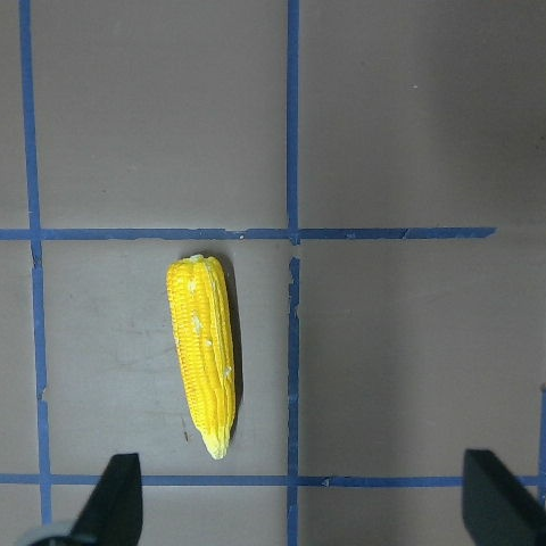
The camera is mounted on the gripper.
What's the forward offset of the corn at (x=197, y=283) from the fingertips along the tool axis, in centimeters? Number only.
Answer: 29.1
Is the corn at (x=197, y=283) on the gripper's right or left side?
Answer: left
